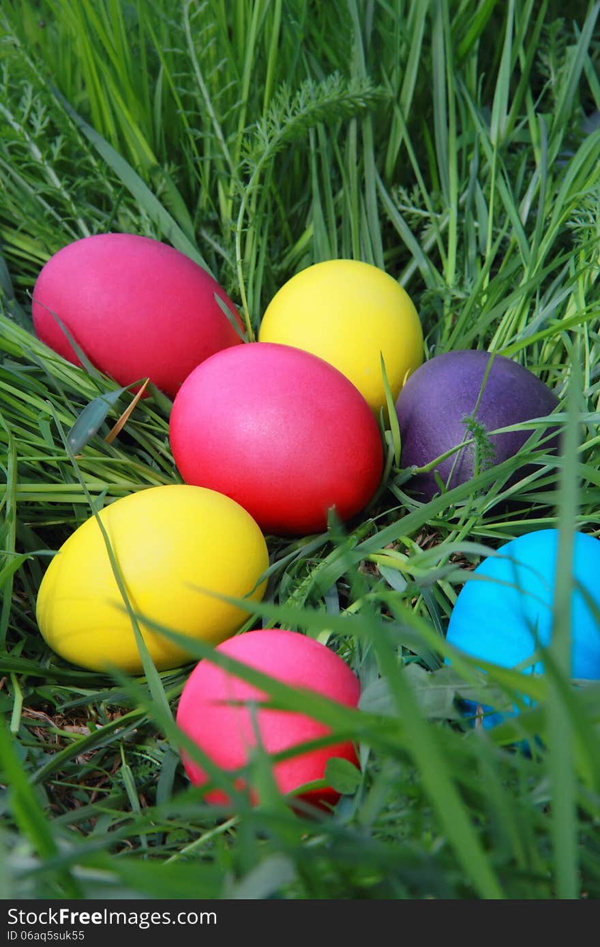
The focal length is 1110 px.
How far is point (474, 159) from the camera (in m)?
0.346
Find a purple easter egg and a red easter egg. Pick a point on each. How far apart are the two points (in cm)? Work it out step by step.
Purple easter egg: pixel (459, 400), depth ≈ 28.6 cm
Red easter egg: pixel (278, 437), depth ≈ 27.5 cm
Difference across the image ≈ 4.7 cm
Depth difference = 28.6 − 27.5 = 1.1 cm
Distance = √(difference across the image² + depth difference²) = √(4.7² + 1.1²) = 4.8 cm
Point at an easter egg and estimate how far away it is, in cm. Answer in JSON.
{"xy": [153, 575], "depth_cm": 25.5}
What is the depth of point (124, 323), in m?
0.299
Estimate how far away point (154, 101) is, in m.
0.357
